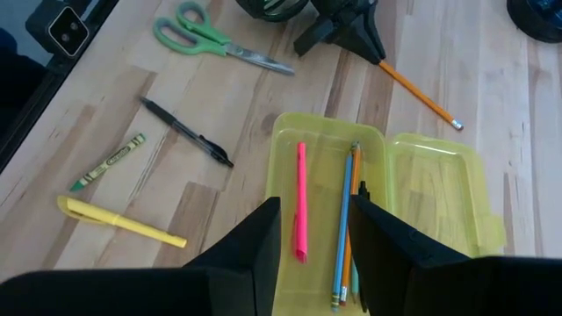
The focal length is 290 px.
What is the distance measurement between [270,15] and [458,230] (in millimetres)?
373

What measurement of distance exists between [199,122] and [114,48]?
0.149 m

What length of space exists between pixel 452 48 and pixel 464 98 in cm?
9.2

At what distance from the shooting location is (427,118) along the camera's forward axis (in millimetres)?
401

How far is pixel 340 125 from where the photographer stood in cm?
37.3

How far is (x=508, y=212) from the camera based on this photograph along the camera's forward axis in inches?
14.62

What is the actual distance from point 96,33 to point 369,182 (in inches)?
15.59

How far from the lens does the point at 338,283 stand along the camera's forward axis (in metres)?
0.302

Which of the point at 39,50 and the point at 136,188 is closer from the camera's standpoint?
the point at 136,188

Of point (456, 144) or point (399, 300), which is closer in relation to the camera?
point (399, 300)

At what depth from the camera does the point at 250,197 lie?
1.071 feet

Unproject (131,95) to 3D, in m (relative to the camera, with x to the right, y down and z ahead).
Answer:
(-0.188, -0.076, 0.343)

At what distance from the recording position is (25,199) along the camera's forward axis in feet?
0.950

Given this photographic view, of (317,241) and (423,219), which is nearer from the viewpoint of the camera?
(317,241)

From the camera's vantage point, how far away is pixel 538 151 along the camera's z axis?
41.2cm

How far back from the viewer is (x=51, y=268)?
0.274 meters

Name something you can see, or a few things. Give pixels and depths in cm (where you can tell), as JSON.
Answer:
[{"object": "blue pencil", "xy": [342, 223]}, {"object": "pink marker", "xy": [299, 202], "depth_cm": 32.0}, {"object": "green crayon", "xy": [111, 161], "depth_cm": 31.1}]

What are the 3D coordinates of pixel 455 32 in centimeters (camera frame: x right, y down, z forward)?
(28.0, -20.8, 46.6)
